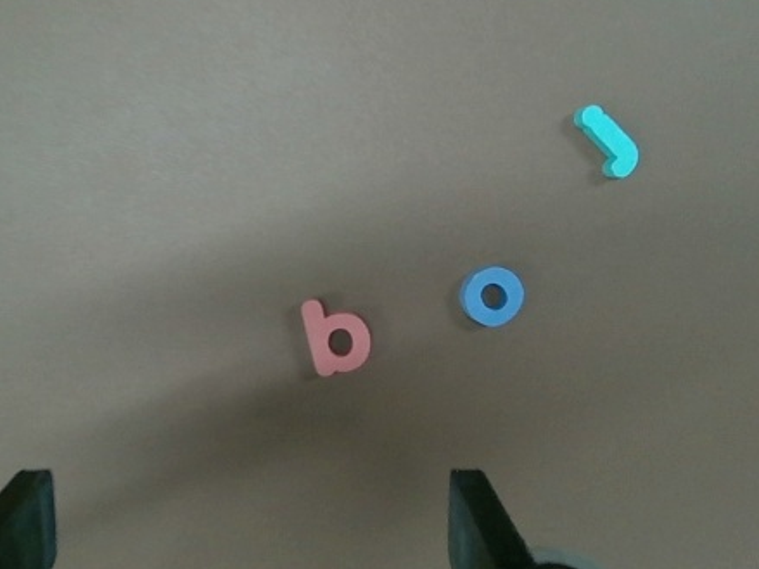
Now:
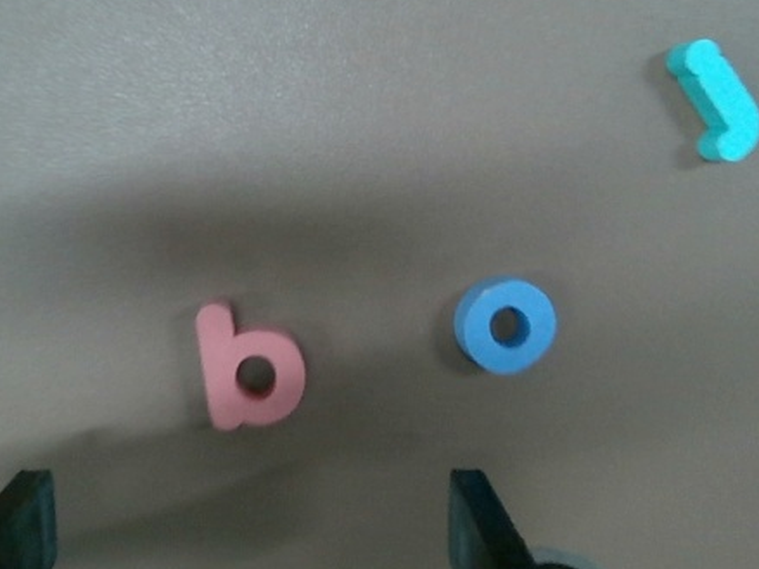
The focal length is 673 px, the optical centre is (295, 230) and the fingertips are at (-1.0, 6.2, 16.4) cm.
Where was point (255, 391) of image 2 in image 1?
[340, 351]
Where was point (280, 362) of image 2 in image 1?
[354, 331]
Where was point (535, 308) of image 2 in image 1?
[508, 283]
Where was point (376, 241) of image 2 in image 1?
[405, 252]
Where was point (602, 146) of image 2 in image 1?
[539, 177]
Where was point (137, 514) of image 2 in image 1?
[275, 435]
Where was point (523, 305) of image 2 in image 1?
[500, 282]
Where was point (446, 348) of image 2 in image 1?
[456, 314]
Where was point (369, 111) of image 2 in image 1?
[390, 174]
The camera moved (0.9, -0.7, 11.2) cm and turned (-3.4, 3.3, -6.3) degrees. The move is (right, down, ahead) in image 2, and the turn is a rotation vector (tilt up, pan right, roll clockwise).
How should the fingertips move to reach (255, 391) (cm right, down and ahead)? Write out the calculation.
Match in image 1: (340, 351)
Lens distortion: small
With the camera's turn undone = (340, 351) rotated by (3.4, -3.3, 6.3) degrees = (290, 312)
Shift in y = 312 − 391 = -79 px
Pixels from centre = 312 − 230 = 82 px
Depth = (focal length × move down − pixels from centre × move ahead) ÷ shift = (673 × (-0.7) − 82 × 11.2) ÷ (-79) = (-471.1 − 918.4) ÷ (-79) = -1389.5 ÷ (-79) = 17.6 cm
Right of the camera = (x − centre x) × depth ÷ focal length = (255 − 295) × 17.6 ÷ 673 = -1.0 cm
Down from the camera = (y − centre y) × depth ÷ focal length = (391 − 230) × 17.6 ÷ 673 = 4.2 cm
Offset = (right, down, depth) − fingertips = (-1.0, 4.2, 17.6) − (-1.0, 6.2, 16.4) = (0.0, -2.0, 1.2) cm
Between the fingers? no
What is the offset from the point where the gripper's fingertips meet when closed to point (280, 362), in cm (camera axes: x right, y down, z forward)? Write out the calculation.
Match in image 1: (354, 331)
Lens distortion: small
With the camera's turn undone = (354, 331) rotated by (3.4, -3.3, 6.3) degrees = (306, 294)
Shift in y = 294 − 362 = -68 px
Pixels from centre = 294 − 230 = 64 px
Depth = (focal length × move down − pixels from centre × move ahead) ÷ shift = (673 × (-0.7) − 64 × 11.2) ÷ (-68) = (-471.1 − 716.8) ÷ (-68) = -1187.9 ÷ (-68) = 17.5 cm
Right of the camera = (x − centre x) × depth ÷ focal length = (280 − 295) × 17.5 ÷ 673 = -0.4 cm
Down from the camera = (y − centre y) × depth ÷ focal length = (362 − 230) × 17.5 ÷ 673 = 3.4 cm
Offset = (right, down, depth) − fingertips = (-0.4, 3.4, 17.5) − (-1.0, 6.2, 16.4) = (0.6, -2.8, 1.1) cm
Between the fingers? no
